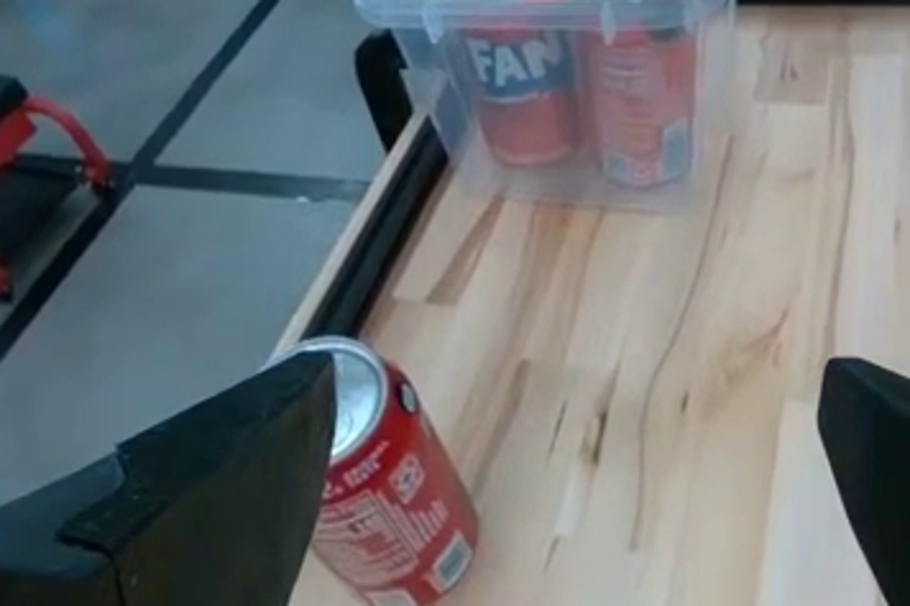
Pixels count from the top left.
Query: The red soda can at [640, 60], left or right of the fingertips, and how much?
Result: 5 centimeters to the right
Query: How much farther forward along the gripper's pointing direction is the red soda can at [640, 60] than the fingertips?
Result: 31 centimeters
